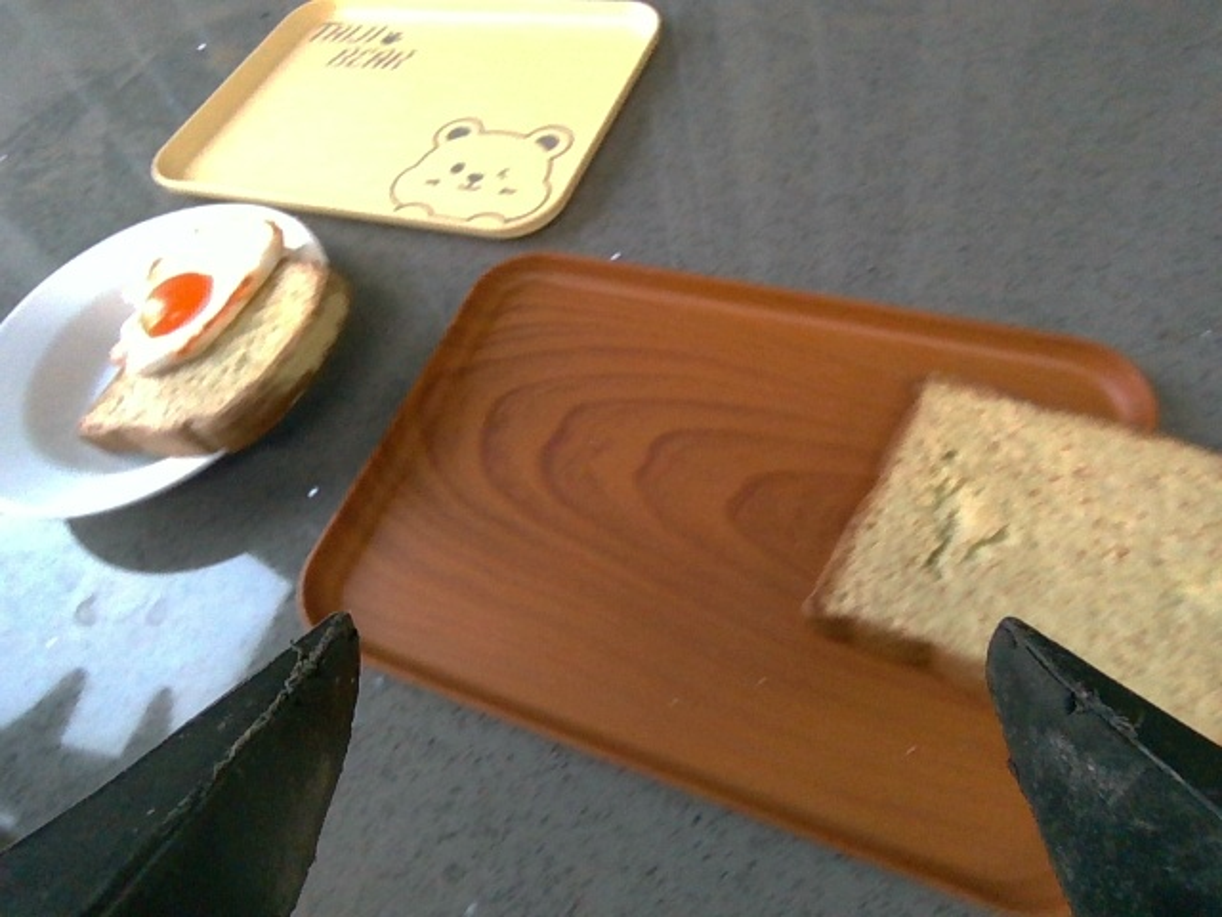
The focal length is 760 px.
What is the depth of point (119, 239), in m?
0.43
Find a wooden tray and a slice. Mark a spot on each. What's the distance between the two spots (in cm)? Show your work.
Wooden tray: pixel (579, 543), depth ~ 31.7 cm
Slice: pixel (222, 400), depth ~ 32.2 cm
Gap across the image ~ 16.4 cm
Depth gap = 32.2 - 31.7 = 0.5 cm
Straight-line distance = sqrt(gap across the image**2 + depth gap**2) = sqrt(16.4**2 + 0.5**2) = 16.4 cm
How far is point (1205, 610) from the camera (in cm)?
23.5
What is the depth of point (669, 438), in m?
0.34
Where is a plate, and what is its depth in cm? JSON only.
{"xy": [62, 333], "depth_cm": 41.3}
